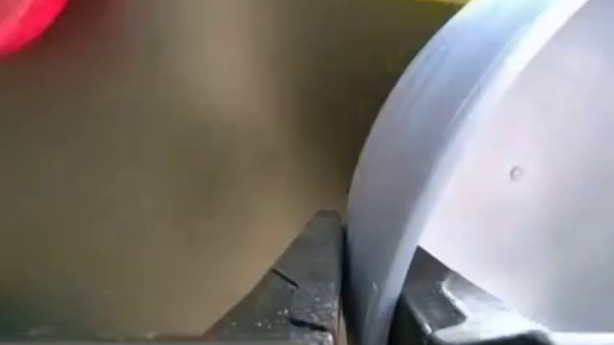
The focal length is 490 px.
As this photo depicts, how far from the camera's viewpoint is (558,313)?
137mm

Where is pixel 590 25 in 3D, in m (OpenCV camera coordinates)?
(0.064, -0.033, 0.109)

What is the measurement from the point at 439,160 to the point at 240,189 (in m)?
0.173

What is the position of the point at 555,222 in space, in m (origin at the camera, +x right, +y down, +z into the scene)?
(0.067, 0.013, 0.133)

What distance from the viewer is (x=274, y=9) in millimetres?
223

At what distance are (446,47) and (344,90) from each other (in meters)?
0.139

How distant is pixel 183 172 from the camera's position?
0.232m

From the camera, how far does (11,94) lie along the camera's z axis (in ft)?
0.737

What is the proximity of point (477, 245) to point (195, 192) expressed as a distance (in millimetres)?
143

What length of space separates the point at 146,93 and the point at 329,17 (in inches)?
3.57

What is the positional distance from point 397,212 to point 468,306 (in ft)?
0.055

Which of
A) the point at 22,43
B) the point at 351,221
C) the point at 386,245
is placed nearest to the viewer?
the point at 386,245

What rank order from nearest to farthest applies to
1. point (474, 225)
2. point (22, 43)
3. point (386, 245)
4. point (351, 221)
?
point (386, 245), point (351, 221), point (474, 225), point (22, 43)

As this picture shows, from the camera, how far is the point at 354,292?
84 millimetres

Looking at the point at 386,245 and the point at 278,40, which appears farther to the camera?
the point at 278,40

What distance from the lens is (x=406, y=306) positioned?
68mm

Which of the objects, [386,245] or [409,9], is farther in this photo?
[409,9]

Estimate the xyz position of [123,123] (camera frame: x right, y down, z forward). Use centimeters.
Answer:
(-8.5, -2.3, 22.8)

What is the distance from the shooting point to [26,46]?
22.2 centimetres

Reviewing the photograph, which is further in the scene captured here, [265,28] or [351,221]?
[265,28]

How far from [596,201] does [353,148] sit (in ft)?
0.381

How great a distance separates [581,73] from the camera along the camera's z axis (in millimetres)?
116

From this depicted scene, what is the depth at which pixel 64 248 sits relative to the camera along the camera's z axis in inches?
9.26
